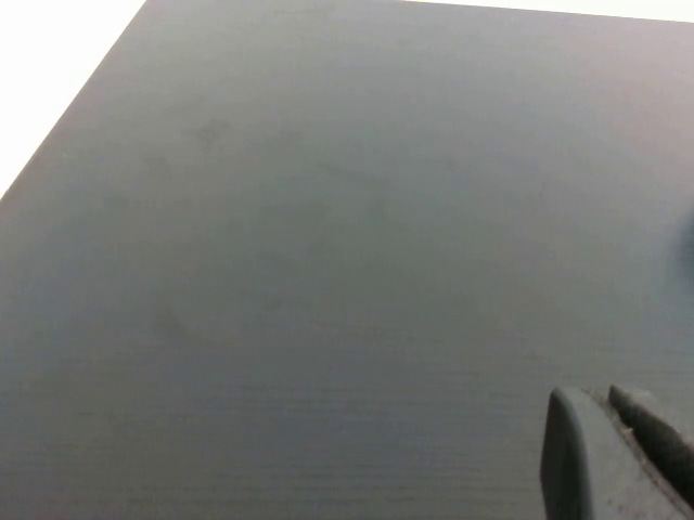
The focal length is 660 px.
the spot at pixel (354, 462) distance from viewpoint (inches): 7.8
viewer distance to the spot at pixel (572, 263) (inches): 11.1
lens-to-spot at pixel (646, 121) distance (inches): 15.8
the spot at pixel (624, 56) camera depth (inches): 19.2
